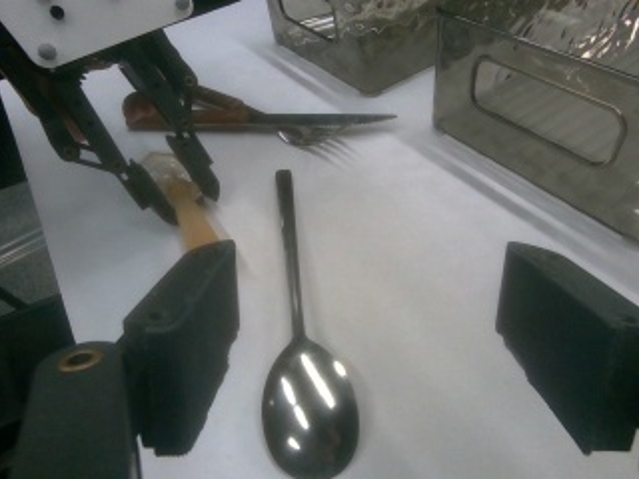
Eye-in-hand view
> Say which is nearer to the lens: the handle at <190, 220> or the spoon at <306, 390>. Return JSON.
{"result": "spoon"}
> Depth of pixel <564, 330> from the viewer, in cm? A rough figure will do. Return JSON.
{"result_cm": 7}
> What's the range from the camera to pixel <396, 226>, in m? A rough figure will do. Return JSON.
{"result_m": 0.24}
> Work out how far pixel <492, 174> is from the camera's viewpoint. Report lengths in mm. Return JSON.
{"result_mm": 253}
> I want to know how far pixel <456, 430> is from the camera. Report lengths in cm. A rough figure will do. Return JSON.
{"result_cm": 16}
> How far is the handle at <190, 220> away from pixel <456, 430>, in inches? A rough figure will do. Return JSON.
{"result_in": 7}
